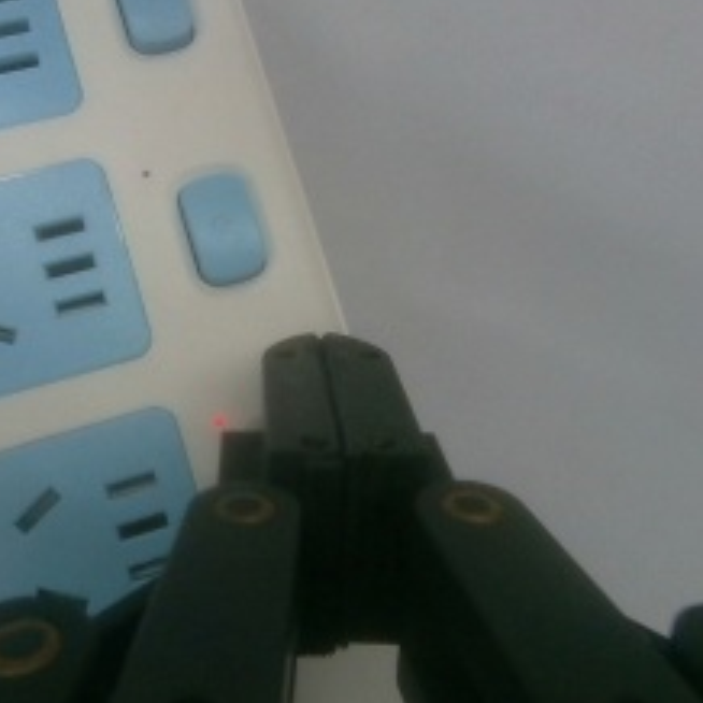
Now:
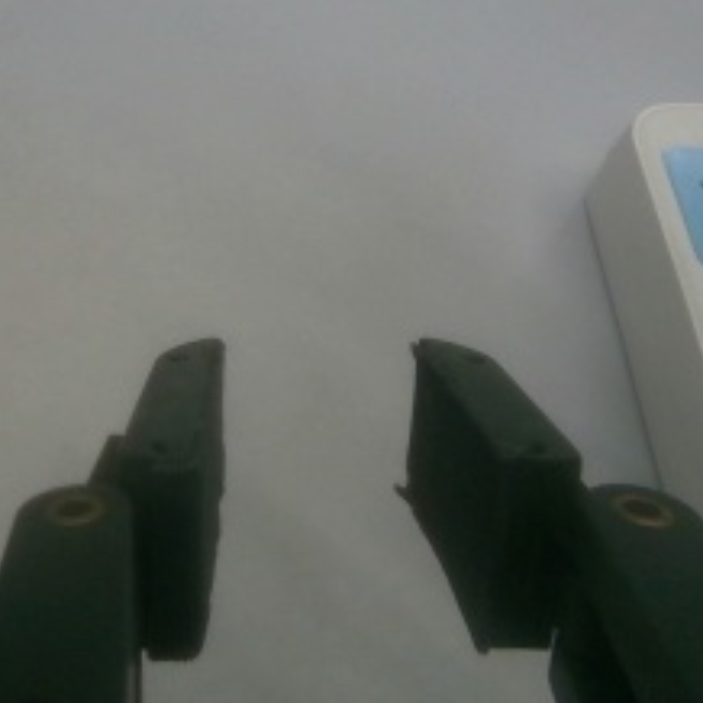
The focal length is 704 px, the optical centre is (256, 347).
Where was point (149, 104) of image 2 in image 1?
out of view
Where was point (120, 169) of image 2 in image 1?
out of view
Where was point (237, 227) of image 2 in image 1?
out of view
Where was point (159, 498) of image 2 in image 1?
on the gripper
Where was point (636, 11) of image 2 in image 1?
out of view
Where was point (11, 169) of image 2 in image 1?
out of view
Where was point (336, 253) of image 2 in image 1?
out of view
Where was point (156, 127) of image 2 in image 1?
out of view
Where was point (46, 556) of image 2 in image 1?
on the gripper
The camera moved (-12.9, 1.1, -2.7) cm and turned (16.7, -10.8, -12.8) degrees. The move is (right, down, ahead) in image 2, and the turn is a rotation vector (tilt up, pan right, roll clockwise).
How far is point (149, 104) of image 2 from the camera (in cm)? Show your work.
In image 1: out of view, so can't triangulate
Estimated depth ≈ 20.4 cm
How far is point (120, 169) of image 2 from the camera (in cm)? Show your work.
In image 1: out of view, so can't triangulate
Estimated depth ≈ 19.4 cm
